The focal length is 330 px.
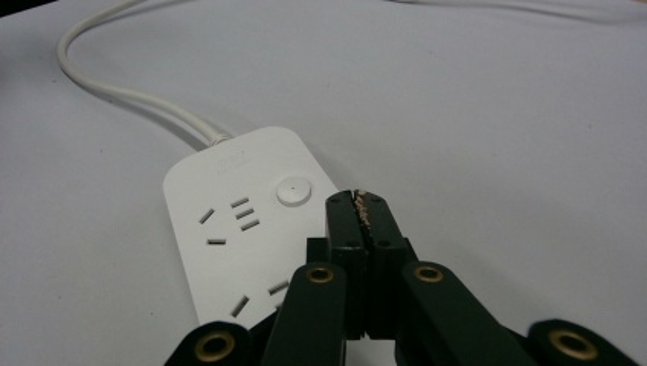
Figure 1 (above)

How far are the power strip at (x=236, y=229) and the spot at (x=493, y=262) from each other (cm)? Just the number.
11
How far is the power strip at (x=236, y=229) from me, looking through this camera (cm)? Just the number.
13
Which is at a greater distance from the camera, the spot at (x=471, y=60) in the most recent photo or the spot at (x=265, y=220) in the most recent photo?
spot at (x=471, y=60) in the most recent photo
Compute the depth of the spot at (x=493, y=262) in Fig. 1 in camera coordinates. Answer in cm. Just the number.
15
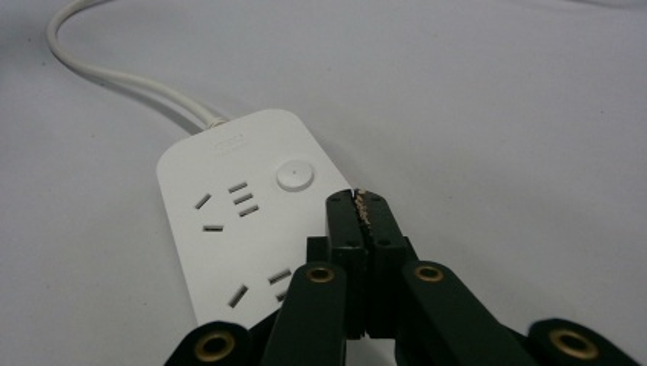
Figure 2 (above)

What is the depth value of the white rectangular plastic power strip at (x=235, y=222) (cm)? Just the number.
12
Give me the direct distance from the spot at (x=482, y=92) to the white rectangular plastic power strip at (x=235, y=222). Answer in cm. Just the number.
17
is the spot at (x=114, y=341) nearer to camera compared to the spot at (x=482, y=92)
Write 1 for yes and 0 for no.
1
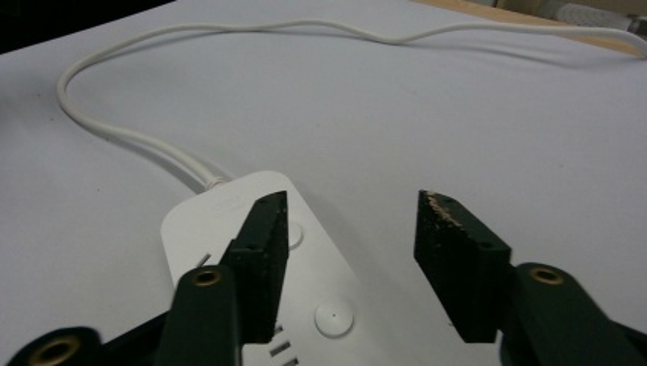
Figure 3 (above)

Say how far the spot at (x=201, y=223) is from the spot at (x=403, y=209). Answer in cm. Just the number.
11
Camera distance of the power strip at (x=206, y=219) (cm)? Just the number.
16
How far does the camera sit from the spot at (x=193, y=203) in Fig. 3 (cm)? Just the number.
16
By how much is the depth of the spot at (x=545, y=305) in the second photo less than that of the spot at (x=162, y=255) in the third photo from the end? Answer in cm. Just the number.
4
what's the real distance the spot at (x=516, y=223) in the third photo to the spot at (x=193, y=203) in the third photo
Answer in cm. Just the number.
17
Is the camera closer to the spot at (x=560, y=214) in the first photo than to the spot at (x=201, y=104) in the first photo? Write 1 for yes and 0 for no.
1
